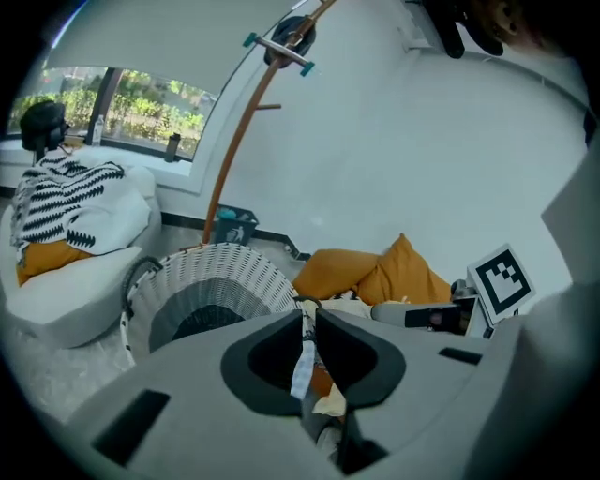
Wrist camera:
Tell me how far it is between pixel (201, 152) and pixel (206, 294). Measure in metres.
0.777
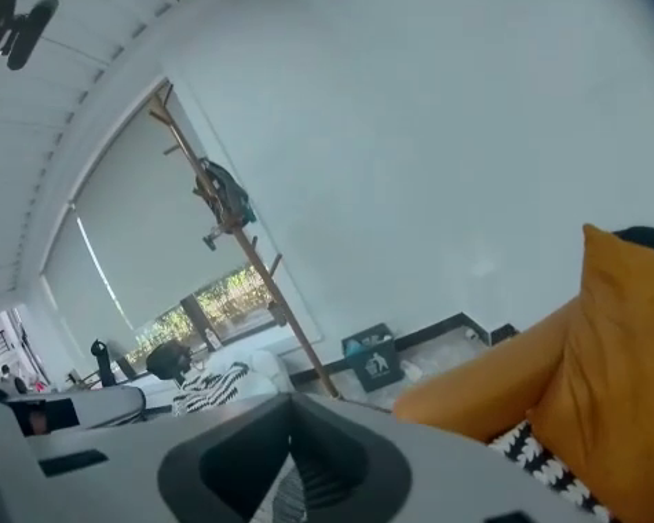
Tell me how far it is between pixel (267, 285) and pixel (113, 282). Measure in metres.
1.927
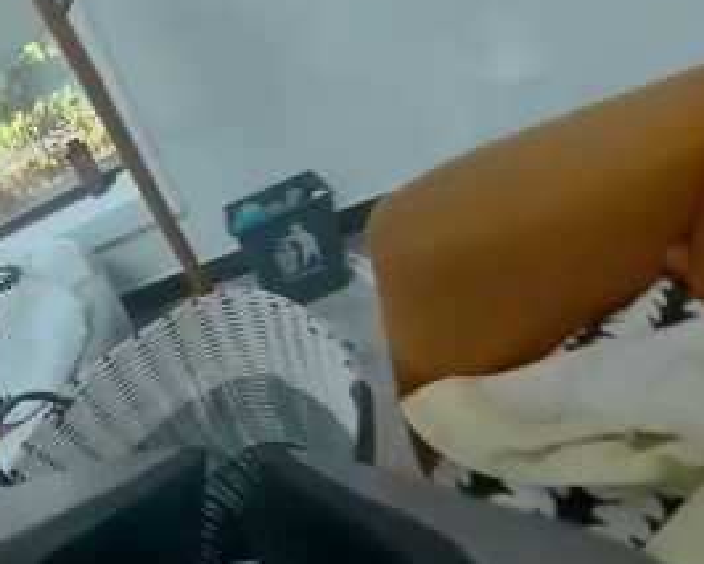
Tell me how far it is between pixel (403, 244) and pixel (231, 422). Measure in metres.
0.415
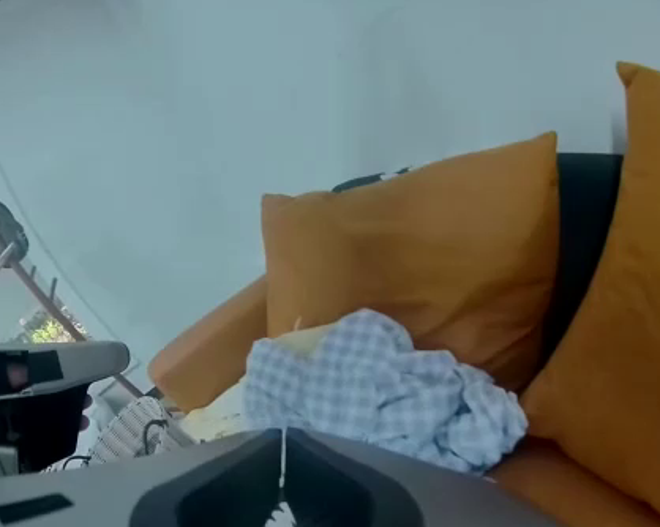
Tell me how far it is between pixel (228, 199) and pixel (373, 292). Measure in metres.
1.035
